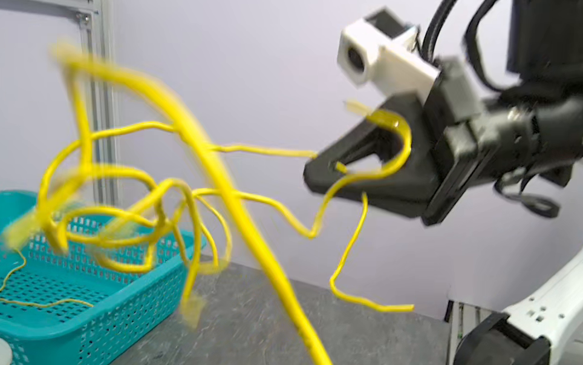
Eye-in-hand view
What distance is the spot at [513, 319] from the camera at? Tell me briefly.
Answer:
Maybe 36.6 centimetres.
What distance is the spot at [26, 256] from the camera at? Tell me briefly.
Answer:
Maybe 71.5 centimetres.
What distance is the spot at [302, 65] from the camera at? Tell me briefly.
Answer:
Maybe 72.5 centimetres.
What distance is the spot at [559, 330] from the camera at? Tell me briefly.
Answer:
Maybe 34.4 centimetres.
What distance is the spot at [237, 362] from the camera at? Tell me briefly.
Answer:
Maybe 52.2 centimetres.
What distance is the spot at [545, 139] from the camera at? Tell me briefly.
Answer:
Maybe 25.1 centimetres.
